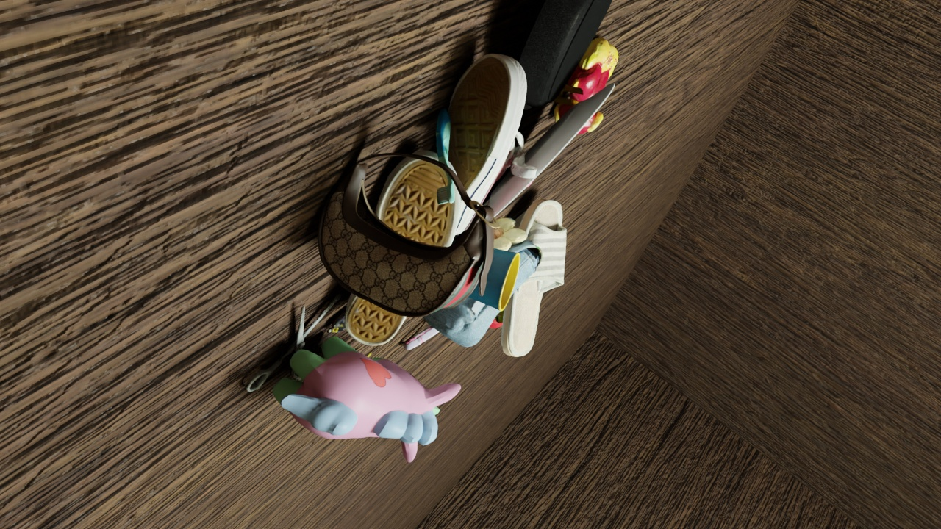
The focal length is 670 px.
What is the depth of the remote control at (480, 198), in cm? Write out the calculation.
Edges: (505, 162), (456, 235)
True size across the view ≈ 12.2 cm
Apparent size = √((505 - 456)² + (235 - 162)²) = 88 px
Distance = focal length · true size / apparent size = 670 · 12.2 / 88 = 92.9 cm
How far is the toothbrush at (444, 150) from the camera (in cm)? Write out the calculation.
Edges: (443, 109), (446, 203)
True size across the view ≈ 9.3 cm
Apparent size = √((446 - 443)² + (203 - 109)²) = 94 px
Distance = focal length · true size / apparent size = 670 · 9.3 / 94 = 66.3 cm
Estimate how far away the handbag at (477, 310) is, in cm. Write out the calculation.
Edges: (439, 332), (539, 249)
True size across the view ≈ 18.6 cm
Apparent size = √((539 - 439)² + (332 - 249)²) = 130 px
Distance = focal length · true size / apparent size = 670 · 18.6 / 130 = 95.9 cm
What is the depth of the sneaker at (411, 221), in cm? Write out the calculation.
Edges: (430, 163), (371, 346)
True size across the view ≈ 21.3 cm
Apparent size = √((430 - 371)² + (346 - 163)²) = 192 px
Distance = focal length · true size / apparent size = 670 · 21.3 / 192 = 74.3 cm
